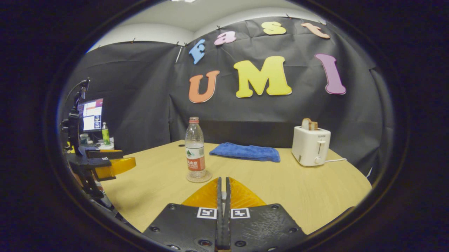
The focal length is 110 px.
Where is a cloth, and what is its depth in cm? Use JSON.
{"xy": [251, 152], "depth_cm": 53.7}
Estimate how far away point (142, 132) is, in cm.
85.2
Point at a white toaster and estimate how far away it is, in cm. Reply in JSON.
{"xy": [310, 140], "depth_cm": 32.9}
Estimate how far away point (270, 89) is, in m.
0.597
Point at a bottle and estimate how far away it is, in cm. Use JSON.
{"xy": [194, 133], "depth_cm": 31.4}
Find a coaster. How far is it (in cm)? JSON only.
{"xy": [201, 179], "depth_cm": 32.8}
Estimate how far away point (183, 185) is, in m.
0.288
